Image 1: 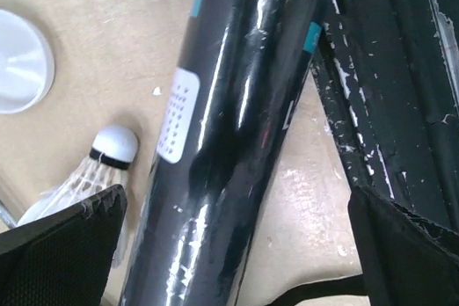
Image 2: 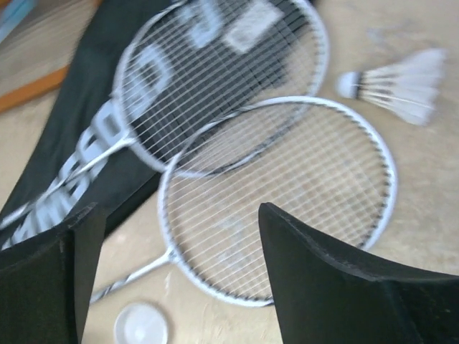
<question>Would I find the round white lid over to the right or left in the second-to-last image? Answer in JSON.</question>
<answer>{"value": "left"}</answer>
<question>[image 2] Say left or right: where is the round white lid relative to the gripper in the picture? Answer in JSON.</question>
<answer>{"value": "left"}</answer>
